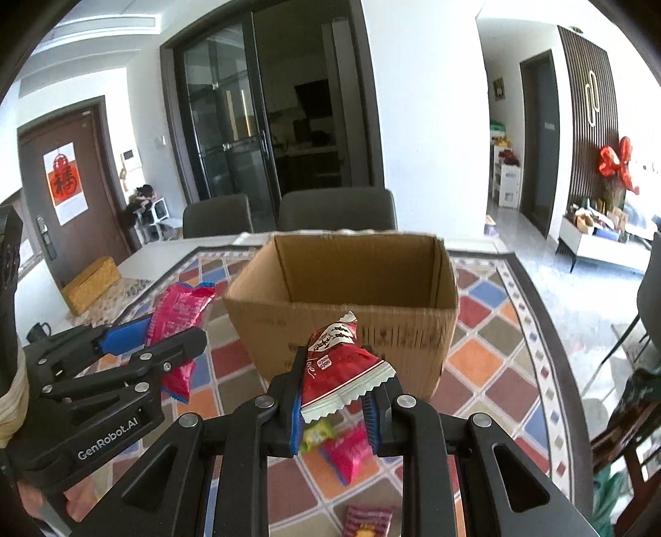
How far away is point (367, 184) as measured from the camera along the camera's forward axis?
1478 mm

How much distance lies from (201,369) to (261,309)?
217mm

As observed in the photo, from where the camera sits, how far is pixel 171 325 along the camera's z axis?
0.434ft

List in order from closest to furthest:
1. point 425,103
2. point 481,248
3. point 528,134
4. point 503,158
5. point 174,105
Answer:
point 481,248 → point 425,103 → point 174,105 → point 528,134 → point 503,158

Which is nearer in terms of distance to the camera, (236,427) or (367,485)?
(236,427)

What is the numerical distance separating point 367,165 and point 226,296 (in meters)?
1.39

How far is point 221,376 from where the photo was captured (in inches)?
13.35

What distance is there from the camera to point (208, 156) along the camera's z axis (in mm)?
1599

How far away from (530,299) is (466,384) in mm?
246

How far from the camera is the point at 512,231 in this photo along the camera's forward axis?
218.7 cm

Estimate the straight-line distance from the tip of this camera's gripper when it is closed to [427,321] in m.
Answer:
0.10

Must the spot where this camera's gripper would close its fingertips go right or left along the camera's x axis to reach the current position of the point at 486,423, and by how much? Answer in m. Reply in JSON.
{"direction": "right", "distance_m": 0.047}

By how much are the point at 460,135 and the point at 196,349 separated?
4.621ft

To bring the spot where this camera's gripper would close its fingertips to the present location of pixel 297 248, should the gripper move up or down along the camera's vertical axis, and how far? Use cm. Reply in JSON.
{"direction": "up", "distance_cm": 8.7}

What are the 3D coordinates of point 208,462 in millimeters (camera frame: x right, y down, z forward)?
(-40, 56, 59)

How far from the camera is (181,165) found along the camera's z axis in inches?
61.84

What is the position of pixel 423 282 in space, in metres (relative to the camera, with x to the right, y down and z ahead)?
(0.123, -0.003, 0.337)

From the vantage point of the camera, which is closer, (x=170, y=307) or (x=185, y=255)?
(x=170, y=307)

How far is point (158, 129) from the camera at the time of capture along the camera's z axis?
1.40 m

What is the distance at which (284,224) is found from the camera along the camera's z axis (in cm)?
78.3

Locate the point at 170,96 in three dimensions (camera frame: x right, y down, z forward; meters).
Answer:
(-1.250, -1.446, 1.238)

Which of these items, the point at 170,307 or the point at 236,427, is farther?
the point at 170,307

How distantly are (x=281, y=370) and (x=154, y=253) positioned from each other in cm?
91.5

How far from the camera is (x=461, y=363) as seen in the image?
0.31 metres

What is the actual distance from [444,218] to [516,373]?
4.004 feet

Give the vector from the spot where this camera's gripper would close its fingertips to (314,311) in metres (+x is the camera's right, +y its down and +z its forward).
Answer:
(-0.018, -0.014, 0.087)

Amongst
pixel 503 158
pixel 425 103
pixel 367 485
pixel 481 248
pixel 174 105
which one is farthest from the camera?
pixel 503 158
